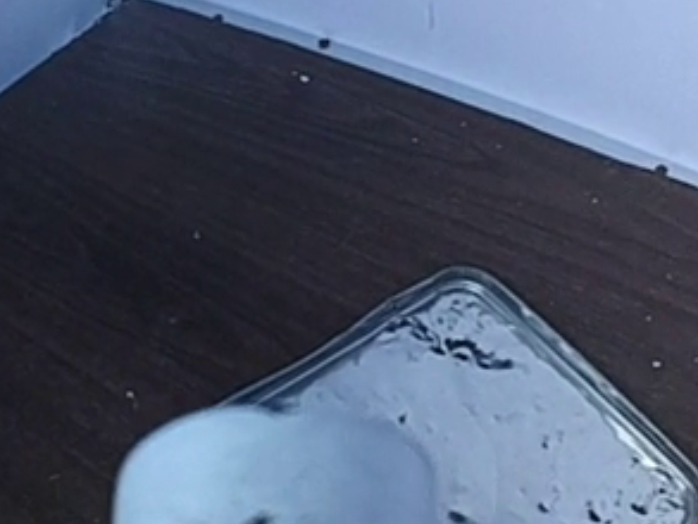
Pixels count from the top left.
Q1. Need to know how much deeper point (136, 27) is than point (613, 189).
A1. About 142 mm.

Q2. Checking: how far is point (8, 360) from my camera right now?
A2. About 406 mm.

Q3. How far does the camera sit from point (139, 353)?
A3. About 408 mm.

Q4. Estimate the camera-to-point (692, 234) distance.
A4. About 450 mm.

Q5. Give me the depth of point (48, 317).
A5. About 424 mm.

